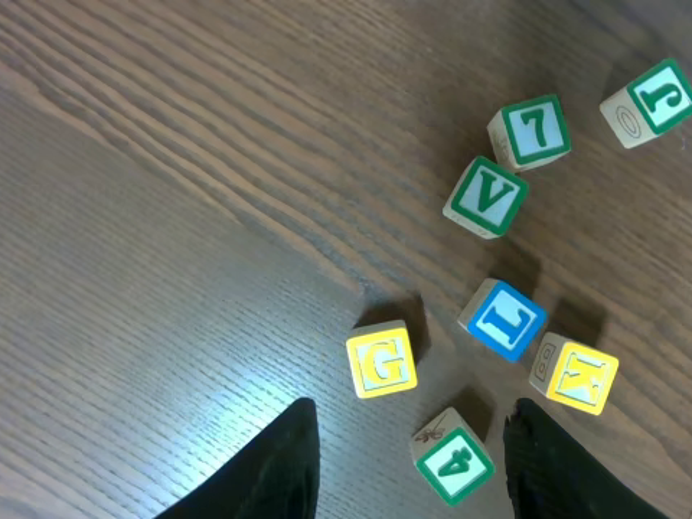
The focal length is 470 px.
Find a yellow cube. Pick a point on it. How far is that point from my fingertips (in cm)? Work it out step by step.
Where the fingertips would meet: at (403, 425), depth: about 9.5 cm
Yellow cube: at (384, 374), depth: about 22.6 cm
Ahead = object depth - fingertip depth = 22.6 - 9.5 = 13.1 cm
Right of the fingertips: about -1.1 cm
Down from the fingertips: about 2.1 cm
Distance = sqrt(ahead^2 + right^2 + down^2) = sqrt(13.1^2 + (-1.1)^2 + 2.1^2) = 13.3 cm
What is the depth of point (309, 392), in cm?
25.4
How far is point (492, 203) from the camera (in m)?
0.23
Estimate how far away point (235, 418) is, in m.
0.25
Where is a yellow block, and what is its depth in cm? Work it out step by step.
Location: (586, 368)
Opposite edges: (572, 407), (593, 350)
Apparent span = sqrt((593 - 572)^2 + (407 - 350)^2) = 61 px
Actual span: about 3.0 cm
Depth = focal length * actual span / apparent span = 470 * 3.0 / 61 = 23.1 cm
